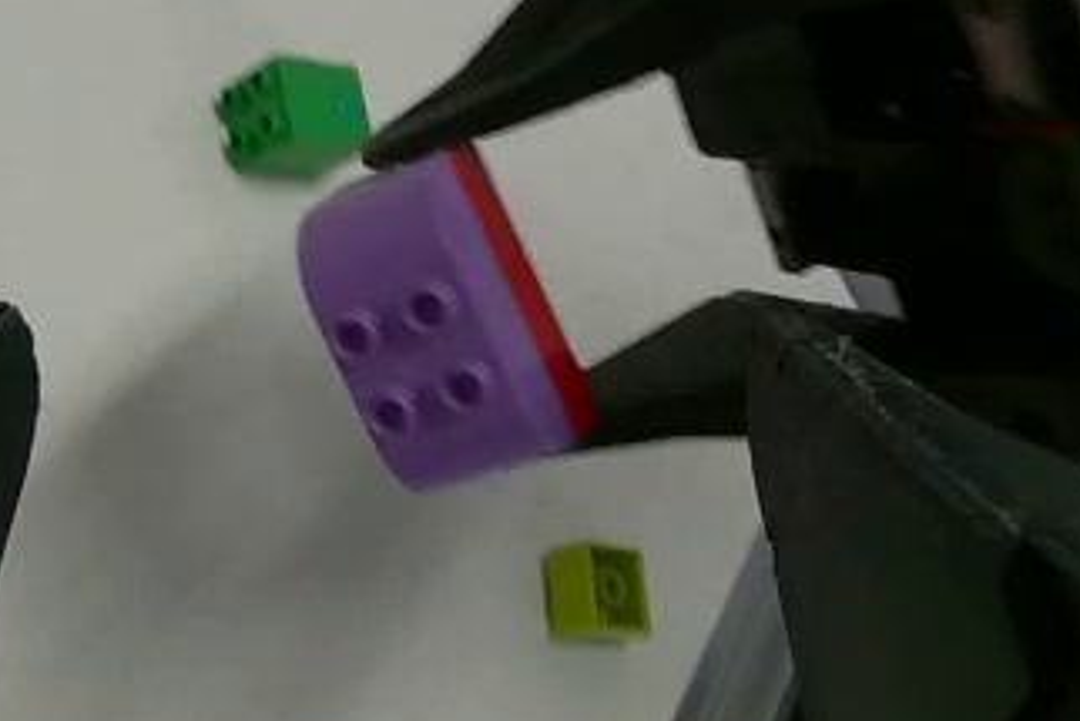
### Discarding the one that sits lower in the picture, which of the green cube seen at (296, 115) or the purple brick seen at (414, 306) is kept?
the green cube

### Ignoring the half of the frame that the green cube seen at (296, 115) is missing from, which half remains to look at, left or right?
left

